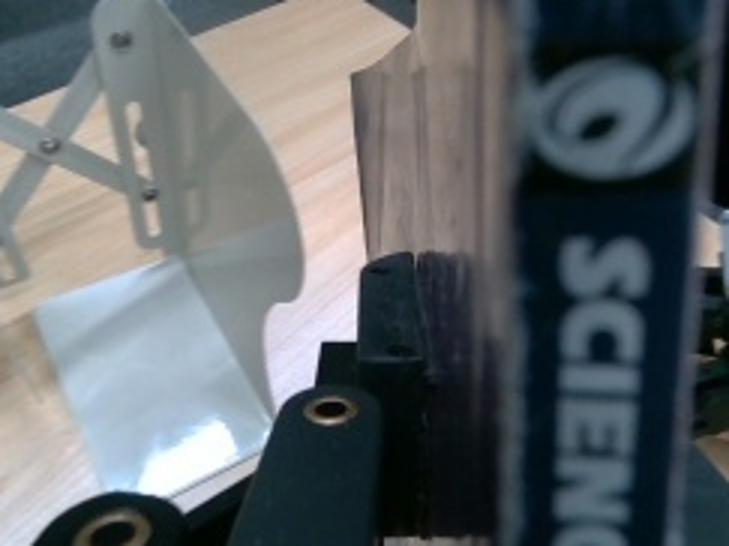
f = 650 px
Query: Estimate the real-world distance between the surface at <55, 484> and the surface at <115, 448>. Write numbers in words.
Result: three centimetres
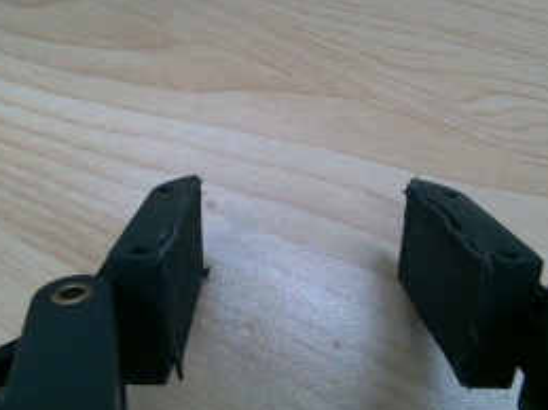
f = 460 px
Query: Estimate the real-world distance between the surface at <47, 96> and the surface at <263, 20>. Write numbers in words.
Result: eight centimetres
